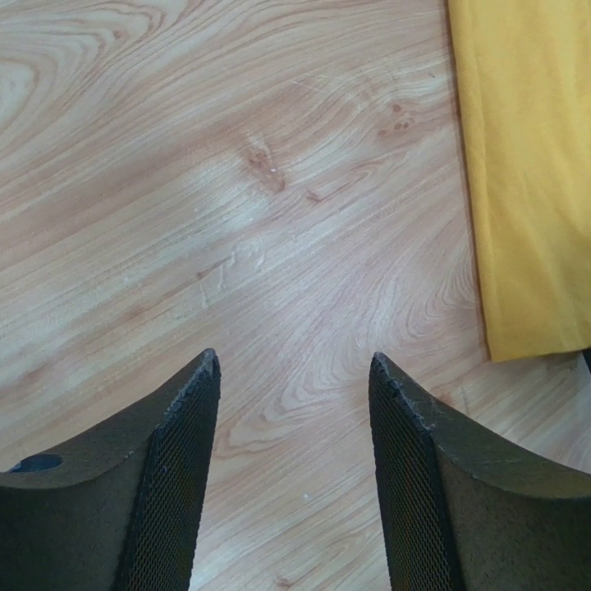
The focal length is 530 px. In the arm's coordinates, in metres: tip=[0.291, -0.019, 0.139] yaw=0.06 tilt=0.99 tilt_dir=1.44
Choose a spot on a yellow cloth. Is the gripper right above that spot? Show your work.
Yellow cloth: pixel (588, 84)
Going straight down, the gripper lands at: (223, 359)
Gap right in the picture ≈ 0.244 m
Gap up in the picture ≈ 0.185 m
Picture right, in the arm's axes = (cos(yaw), sin(yaw)) = (cos(0.06), sin(0.06)) = (0.998, 0.060)
Picture up, in the arm's axes = (-sin(yaw), cos(yaw)) = (-0.060, 0.998)
Move = gap right × picture right + gap up × picture up = 0.244 × (0.998, 0.060) + 0.185 × (-0.060, 0.998) = (0.232, 0.199) m
Goal = tip + move = (0.291, -0.019) + (0.232, 0.199) = (0.523, 0.180) m
Length of the move = √(0.232² + 0.199²) = 0.306 m
Lined up (within 0.02 m)? 0.306 ≥ 0.02, so no
